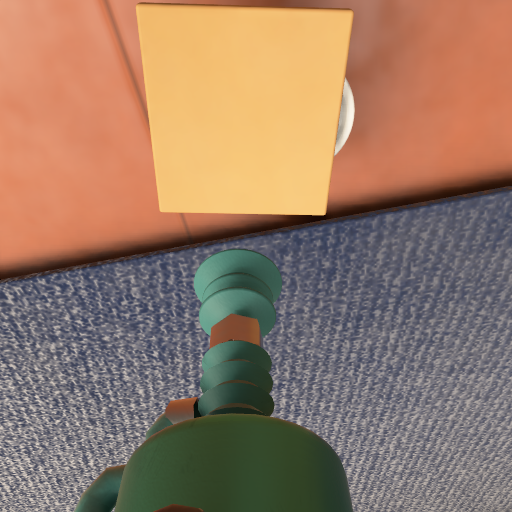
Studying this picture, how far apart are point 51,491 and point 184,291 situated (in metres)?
0.42

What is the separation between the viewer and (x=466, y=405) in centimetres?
50.5

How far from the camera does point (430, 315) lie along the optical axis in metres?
0.42

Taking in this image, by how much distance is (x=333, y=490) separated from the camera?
0.217 feet

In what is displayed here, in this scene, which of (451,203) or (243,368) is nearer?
(243,368)

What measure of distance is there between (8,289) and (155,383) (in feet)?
0.57

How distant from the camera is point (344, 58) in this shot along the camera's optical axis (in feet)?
0.77

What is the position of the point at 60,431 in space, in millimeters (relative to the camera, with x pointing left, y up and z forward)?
(230, -207, 517)

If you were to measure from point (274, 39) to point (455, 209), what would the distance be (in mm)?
206

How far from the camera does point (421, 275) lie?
1.275 feet

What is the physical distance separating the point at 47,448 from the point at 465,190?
0.55 metres

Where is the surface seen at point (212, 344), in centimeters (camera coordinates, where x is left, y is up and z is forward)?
(1.0, -2.1, 10.3)

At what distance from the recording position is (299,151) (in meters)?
0.26

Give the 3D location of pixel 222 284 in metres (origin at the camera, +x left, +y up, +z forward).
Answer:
(0.009, -0.007, 0.113)

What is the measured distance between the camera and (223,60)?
0.23 meters

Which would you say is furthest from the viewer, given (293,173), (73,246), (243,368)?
(73,246)

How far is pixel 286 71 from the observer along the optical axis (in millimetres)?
237

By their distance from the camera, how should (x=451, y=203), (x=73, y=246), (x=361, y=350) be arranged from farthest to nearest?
1. (x=361, y=350)
2. (x=73, y=246)
3. (x=451, y=203)

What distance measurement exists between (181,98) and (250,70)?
41 mm

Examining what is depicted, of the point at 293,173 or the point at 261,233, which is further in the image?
the point at 261,233

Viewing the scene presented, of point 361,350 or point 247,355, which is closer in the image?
point 247,355

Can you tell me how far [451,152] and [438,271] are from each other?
0.337 ft

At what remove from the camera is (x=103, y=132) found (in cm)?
33.4
